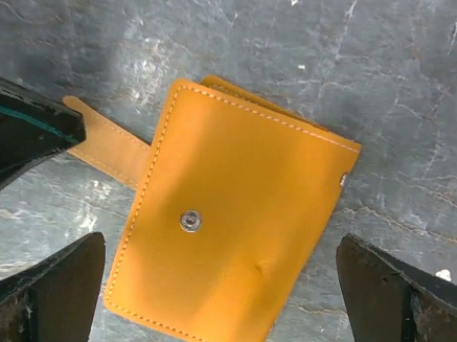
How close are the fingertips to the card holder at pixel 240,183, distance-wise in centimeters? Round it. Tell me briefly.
About 3 centimetres.
